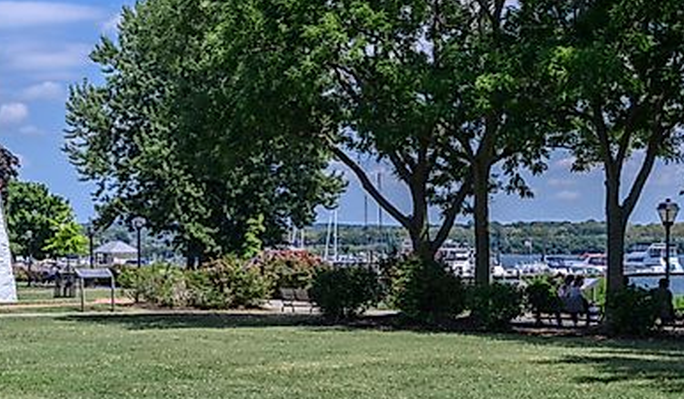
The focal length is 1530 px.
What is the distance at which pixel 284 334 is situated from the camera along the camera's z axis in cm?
2597

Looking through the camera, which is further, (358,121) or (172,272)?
(172,272)

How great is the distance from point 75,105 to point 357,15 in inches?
1149

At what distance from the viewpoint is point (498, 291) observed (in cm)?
2861

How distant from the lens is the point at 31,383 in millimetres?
16394

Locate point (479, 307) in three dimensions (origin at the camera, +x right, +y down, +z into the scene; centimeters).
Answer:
(253, 199, 2872)

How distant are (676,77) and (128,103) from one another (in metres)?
29.6

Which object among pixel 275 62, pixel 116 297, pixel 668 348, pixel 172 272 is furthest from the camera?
pixel 116 297

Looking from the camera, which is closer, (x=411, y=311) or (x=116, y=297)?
(x=411, y=311)

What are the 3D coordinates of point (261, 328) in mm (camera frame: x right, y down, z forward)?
(-1462, 2335, 27710)

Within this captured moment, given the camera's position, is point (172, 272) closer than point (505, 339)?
No

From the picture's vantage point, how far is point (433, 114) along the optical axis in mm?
26751

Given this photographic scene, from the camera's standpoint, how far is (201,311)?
37256mm

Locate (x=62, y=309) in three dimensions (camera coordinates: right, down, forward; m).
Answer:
(-6.93, 2.74, 37.73)

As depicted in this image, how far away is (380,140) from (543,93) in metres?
3.15

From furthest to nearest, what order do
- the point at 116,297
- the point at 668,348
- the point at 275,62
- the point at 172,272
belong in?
1. the point at 116,297
2. the point at 172,272
3. the point at 275,62
4. the point at 668,348

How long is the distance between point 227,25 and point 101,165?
2536 cm

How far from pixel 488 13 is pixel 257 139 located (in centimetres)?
527

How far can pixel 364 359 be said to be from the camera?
2013 cm

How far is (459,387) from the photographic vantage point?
1601 cm

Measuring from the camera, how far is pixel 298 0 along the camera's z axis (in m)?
27.7

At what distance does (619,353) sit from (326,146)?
11.6 meters

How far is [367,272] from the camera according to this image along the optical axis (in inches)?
1266
